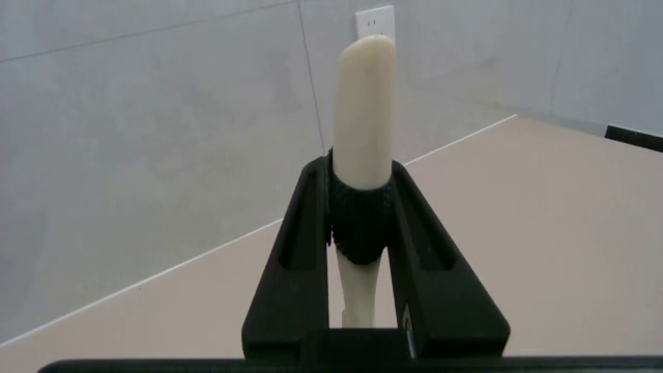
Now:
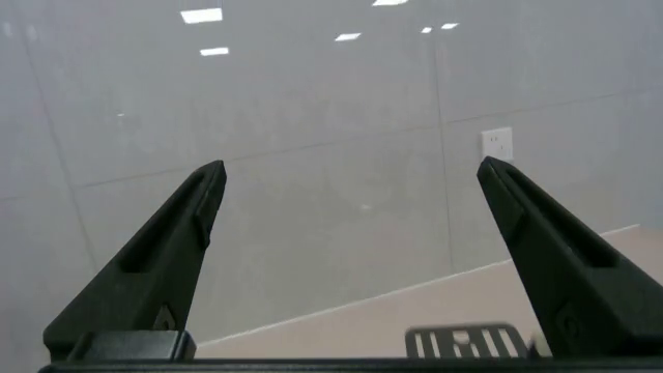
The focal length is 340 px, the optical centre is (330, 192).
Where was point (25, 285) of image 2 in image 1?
out of view
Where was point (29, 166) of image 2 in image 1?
out of view
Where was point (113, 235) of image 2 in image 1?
out of view
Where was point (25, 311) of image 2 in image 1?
out of view
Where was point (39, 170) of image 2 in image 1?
out of view
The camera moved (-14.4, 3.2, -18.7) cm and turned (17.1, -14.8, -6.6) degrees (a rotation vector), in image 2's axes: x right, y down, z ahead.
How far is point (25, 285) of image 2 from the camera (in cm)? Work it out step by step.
Same point in image 1: out of view, so can't triangulate
Depth by eye ≈ 63.5 cm
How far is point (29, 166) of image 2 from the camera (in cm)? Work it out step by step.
Same point in image 1: out of view, so can't triangulate
Depth by eye ≈ 56.5 cm
